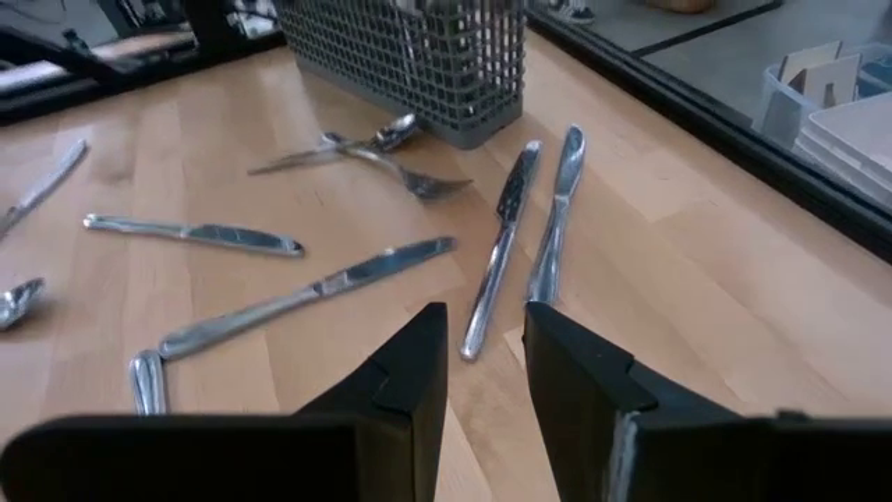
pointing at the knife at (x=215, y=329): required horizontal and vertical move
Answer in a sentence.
Shift 167 mm left and 104 mm down.
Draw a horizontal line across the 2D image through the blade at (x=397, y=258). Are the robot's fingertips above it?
No.
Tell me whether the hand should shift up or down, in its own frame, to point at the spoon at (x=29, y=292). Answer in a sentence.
It's down in the gripper's frame.
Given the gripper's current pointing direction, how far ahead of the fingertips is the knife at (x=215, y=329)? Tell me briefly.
Approx. 173 mm.
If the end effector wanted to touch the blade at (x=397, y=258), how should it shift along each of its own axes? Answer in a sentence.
Move the gripper 44 mm left, 67 mm down and 214 mm forward.
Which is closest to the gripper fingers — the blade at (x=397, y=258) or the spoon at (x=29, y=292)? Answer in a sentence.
It would be the blade.
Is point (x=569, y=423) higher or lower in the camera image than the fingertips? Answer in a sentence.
Point (x=569, y=423) is lower in the camera image.
